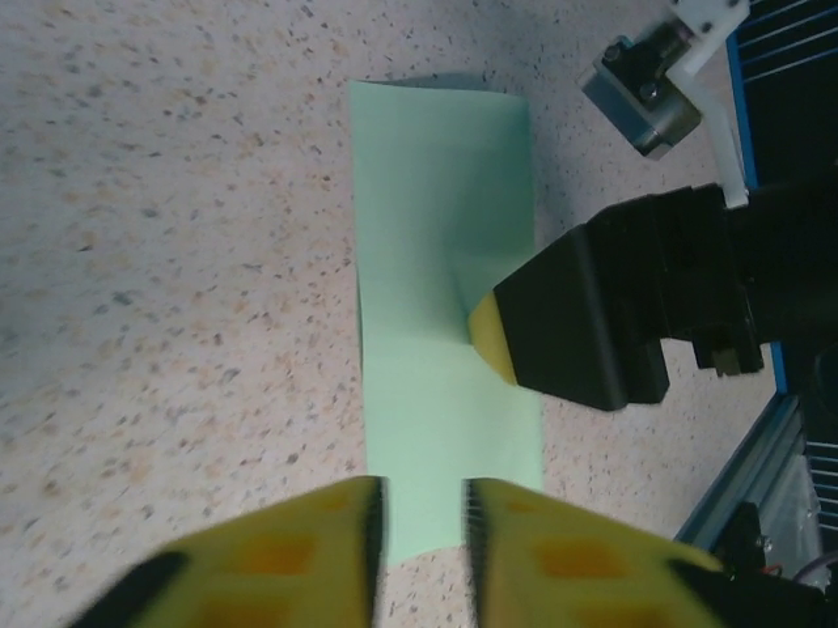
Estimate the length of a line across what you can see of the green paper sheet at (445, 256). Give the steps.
True size ≈ 20.4 cm
Opposite edges: (439, 91), (457, 545)
Size in the image = √((457 - 439)² + (545 - 91)²) = 454 px
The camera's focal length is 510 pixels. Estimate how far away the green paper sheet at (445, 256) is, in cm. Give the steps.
Distance from the camera = focal length × true size / size in the image = 510 × 20.4 / 454 = 22.9 cm
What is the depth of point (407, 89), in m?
0.219
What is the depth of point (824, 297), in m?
0.157
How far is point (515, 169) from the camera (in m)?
0.265
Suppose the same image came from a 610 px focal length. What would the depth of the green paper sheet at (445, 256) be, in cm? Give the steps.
Distance from the camera = focal length × true size / size in the image = 610 × 20.4 / 454 = 27.4 cm
